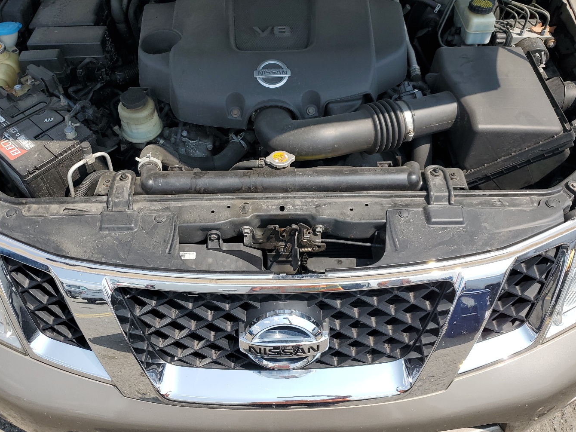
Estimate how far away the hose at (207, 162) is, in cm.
124.1
